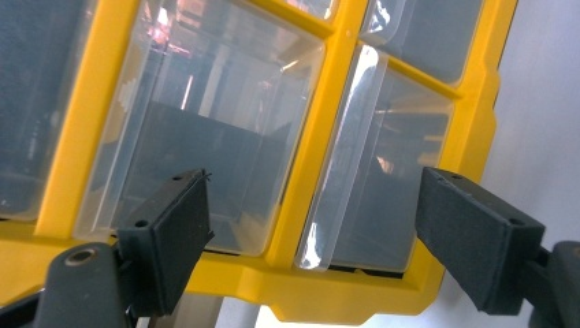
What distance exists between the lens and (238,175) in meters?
0.143

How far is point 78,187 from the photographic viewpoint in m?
0.108

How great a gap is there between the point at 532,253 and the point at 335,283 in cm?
9.9

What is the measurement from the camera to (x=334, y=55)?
14.6 centimetres

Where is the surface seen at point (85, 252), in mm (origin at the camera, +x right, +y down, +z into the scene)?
(-45, 19, 64)

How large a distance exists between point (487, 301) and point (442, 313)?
0.458 feet

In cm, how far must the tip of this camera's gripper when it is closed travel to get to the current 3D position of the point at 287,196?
3.6

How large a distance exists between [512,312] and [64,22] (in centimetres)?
16.6

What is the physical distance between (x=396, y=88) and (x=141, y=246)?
0.495 ft

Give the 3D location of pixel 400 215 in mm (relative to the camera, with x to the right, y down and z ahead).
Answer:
(67, 31, 180)

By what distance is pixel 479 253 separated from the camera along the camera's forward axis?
7.4cm

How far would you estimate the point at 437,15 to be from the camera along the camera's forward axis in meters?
0.176

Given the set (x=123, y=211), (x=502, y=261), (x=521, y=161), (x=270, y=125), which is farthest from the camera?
(x=521, y=161)

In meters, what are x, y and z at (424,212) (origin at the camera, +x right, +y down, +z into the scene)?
(0.045, 0.016, 0.100)

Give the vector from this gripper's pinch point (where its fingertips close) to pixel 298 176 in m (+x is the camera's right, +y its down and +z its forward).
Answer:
(-0.005, -0.001, 0.032)

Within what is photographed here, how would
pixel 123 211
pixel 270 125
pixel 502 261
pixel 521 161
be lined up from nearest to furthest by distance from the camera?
pixel 502 261, pixel 123 211, pixel 270 125, pixel 521 161

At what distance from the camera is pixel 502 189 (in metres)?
0.172

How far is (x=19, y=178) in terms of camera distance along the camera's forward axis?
10.8 cm

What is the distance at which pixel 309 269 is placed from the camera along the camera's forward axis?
0.148 metres

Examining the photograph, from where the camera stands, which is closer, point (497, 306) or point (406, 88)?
point (497, 306)

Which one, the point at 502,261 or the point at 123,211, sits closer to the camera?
the point at 502,261

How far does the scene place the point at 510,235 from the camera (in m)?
0.065

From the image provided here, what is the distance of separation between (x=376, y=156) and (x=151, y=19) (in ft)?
0.418

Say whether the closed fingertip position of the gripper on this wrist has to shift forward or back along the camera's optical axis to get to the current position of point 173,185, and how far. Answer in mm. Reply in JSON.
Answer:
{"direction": "back", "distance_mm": 28}

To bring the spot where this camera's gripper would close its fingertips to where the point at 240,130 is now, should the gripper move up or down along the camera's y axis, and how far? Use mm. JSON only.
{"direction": "up", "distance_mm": 24}

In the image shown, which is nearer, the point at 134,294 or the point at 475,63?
the point at 134,294

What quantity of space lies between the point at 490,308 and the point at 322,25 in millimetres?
130
